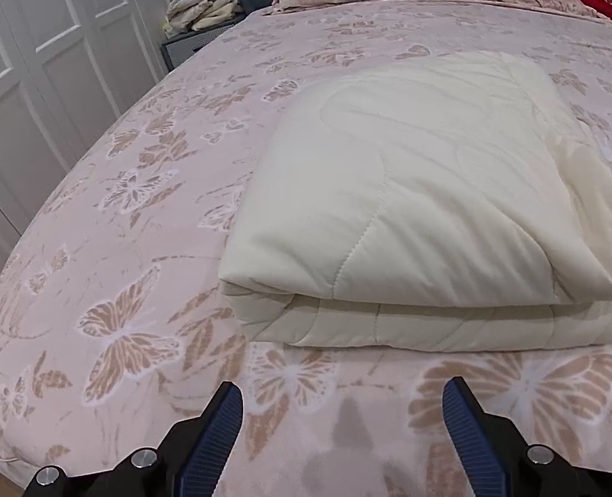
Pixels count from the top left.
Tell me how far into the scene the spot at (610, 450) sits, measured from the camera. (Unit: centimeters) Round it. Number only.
14

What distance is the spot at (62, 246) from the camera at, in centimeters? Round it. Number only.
40

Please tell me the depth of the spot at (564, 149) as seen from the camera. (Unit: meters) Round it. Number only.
0.16

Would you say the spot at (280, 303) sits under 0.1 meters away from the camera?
no

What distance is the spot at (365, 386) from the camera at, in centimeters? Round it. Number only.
21

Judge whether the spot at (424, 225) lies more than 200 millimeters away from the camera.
no

